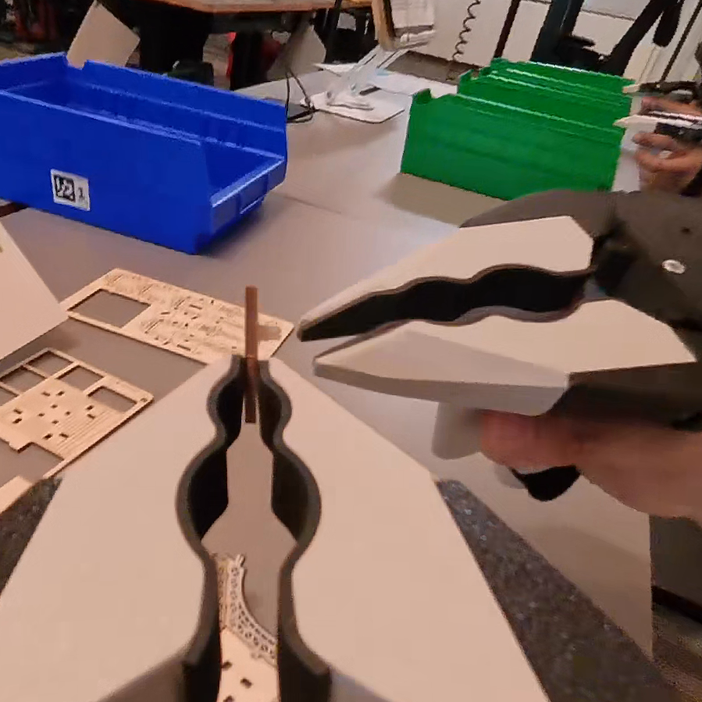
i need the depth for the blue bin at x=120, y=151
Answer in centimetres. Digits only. 54.9
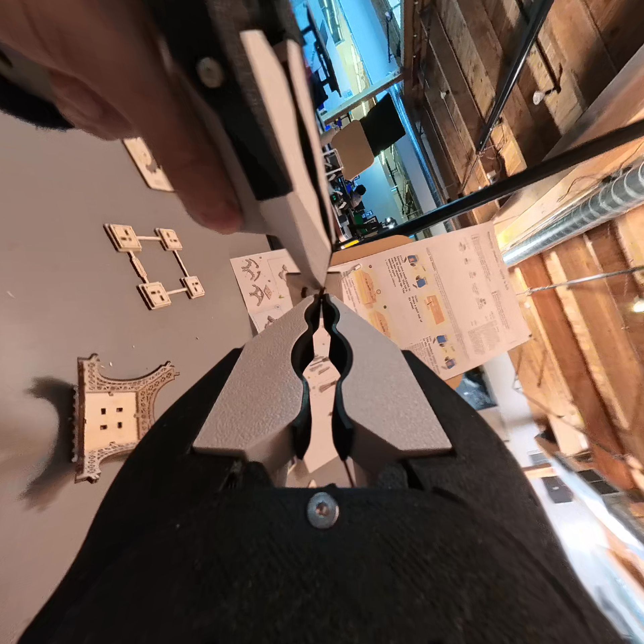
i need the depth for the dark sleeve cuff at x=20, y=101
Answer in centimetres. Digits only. 10.5
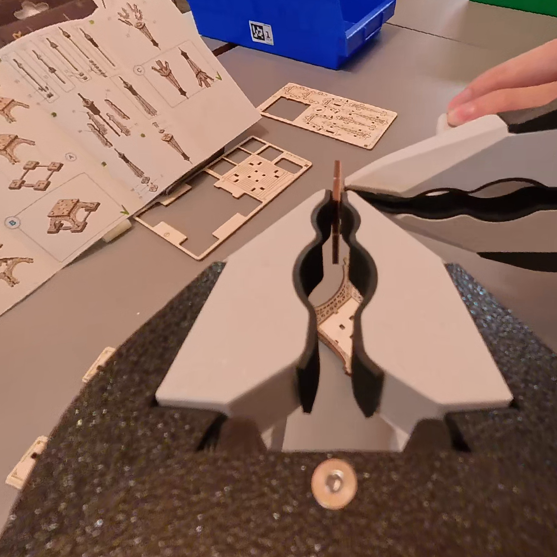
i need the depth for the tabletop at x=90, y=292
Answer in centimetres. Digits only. 32.4
